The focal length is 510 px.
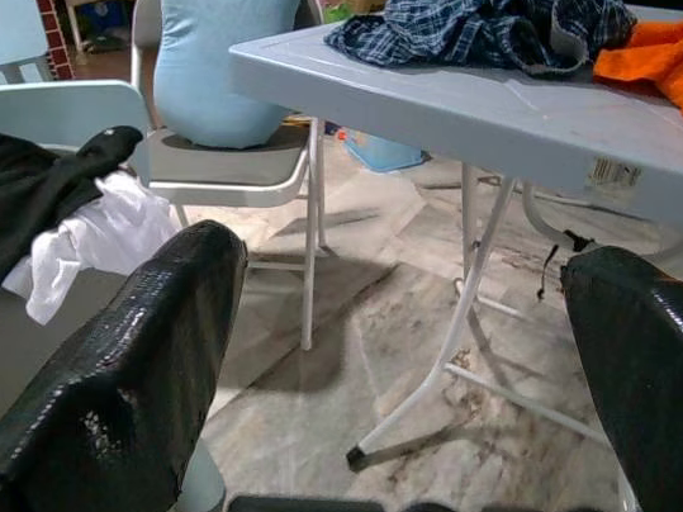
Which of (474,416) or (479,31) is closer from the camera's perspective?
(479,31)

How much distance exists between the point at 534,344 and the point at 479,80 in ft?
2.919

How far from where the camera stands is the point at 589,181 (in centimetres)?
36.4

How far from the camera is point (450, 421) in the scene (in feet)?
3.415

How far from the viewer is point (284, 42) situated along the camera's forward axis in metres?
0.565

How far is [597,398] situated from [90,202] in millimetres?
549

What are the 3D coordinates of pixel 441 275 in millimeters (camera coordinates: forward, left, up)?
(1404, -275, -55)

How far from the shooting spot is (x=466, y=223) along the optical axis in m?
0.869

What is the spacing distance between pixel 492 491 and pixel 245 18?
1.029 meters

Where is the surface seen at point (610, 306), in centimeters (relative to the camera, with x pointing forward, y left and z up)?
(8.3, -4.4, -0.8)

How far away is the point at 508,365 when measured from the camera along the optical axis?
45.56 inches

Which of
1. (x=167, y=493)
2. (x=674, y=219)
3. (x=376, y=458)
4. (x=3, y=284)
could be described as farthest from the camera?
(x=376, y=458)

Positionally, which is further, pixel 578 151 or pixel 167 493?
pixel 578 151

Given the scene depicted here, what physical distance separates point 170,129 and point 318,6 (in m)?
0.415

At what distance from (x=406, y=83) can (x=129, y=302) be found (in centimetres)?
42.7

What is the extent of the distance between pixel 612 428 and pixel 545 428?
41.71 inches

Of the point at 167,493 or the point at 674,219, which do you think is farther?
the point at 674,219

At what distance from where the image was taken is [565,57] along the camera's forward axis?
0.478 meters

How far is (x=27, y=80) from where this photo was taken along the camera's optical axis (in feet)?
4.783

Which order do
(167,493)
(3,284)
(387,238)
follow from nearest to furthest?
(167,493)
(3,284)
(387,238)

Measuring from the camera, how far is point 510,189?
33.89 inches

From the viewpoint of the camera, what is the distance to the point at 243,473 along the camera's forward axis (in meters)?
0.958

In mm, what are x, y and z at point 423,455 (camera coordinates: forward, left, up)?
(984, -158, -380)
